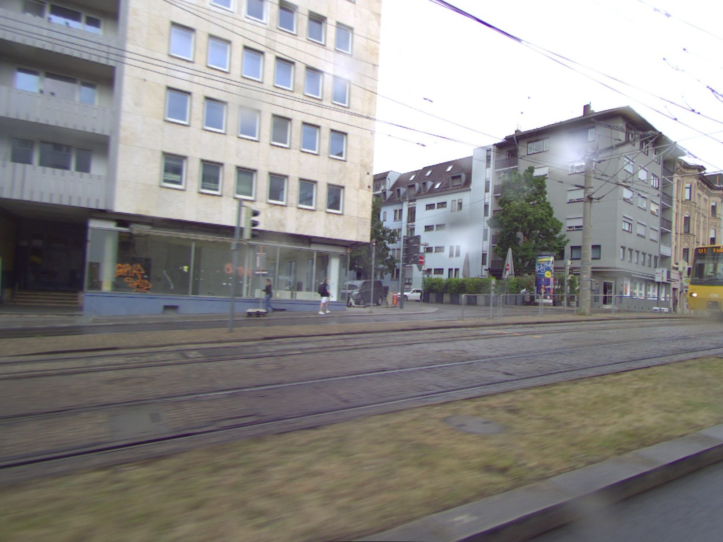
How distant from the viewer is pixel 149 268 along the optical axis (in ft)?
83.7

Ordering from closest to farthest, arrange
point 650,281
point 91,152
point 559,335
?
point 559,335
point 91,152
point 650,281

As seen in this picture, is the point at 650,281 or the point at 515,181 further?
the point at 650,281

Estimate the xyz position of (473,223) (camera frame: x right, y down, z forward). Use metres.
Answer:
(12.94, -5.28, 51.05)

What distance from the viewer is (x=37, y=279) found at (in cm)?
2414

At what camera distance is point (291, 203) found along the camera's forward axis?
875 inches

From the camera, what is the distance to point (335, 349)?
8.77m

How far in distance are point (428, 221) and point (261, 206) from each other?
3769 centimetres

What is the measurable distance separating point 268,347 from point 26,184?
1440cm

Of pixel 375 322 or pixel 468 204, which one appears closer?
pixel 375 322

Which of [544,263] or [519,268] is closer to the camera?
[544,263]

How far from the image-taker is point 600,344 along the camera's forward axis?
9838 millimetres

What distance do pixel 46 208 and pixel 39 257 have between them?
176 inches

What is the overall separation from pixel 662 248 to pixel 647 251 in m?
4.91

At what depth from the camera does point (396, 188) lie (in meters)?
62.3

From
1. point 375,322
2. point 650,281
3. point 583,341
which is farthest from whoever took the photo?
point 650,281

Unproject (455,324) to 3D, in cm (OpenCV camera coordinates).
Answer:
(287, 158, 1343)

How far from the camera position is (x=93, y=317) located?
1700 cm

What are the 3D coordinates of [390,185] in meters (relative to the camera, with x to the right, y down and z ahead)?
(4.36, -12.09, 65.52)

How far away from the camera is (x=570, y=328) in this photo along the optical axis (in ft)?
42.7

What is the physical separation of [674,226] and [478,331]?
5218 centimetres

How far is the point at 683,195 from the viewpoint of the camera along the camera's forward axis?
2094 inches

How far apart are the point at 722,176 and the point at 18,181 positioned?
8461 centimetres
